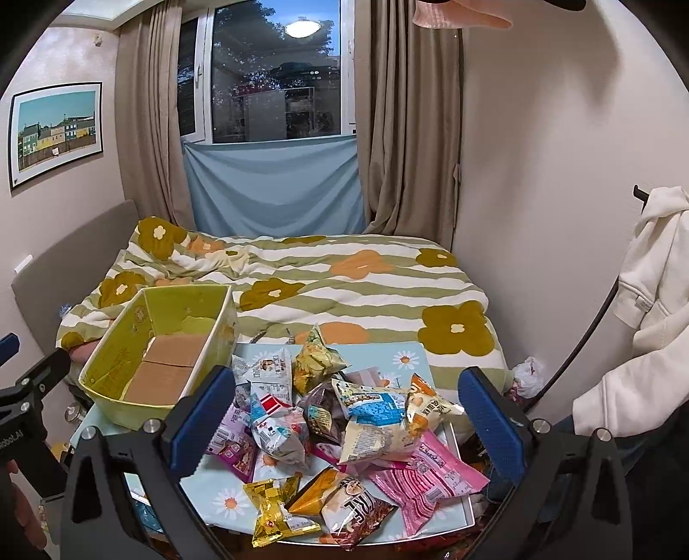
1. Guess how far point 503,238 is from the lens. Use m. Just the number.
1.02
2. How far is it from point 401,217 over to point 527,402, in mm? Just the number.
1210
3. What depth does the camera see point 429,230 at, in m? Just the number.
1.57
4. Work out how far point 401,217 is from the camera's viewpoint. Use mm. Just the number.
1528
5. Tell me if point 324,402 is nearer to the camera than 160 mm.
No.
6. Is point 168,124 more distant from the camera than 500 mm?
Yes.
